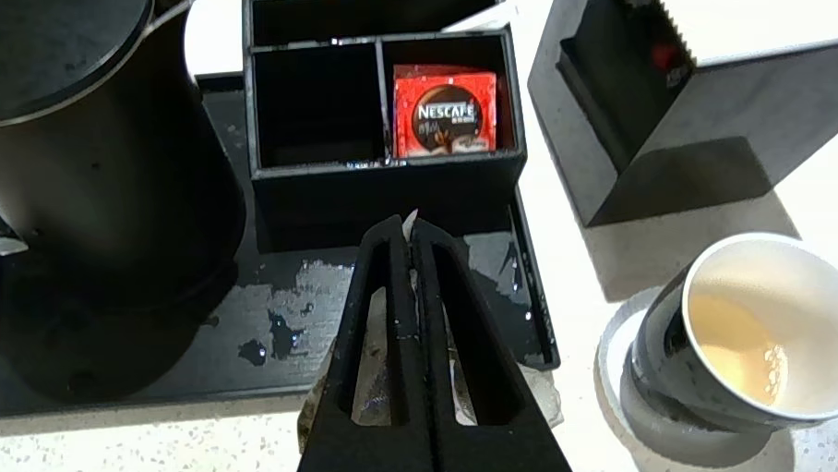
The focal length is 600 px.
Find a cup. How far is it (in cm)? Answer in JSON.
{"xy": [759, 349], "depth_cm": 30.1}
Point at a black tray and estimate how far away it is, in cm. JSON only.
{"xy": [53, 357], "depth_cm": 36.0}
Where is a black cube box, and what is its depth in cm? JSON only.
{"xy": [730, 38], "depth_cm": 26.9}
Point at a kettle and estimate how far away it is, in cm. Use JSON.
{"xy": [8, 29], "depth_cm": 23.0}
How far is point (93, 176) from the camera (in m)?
0.264
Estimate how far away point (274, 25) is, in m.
0.381
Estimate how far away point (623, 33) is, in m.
0.316
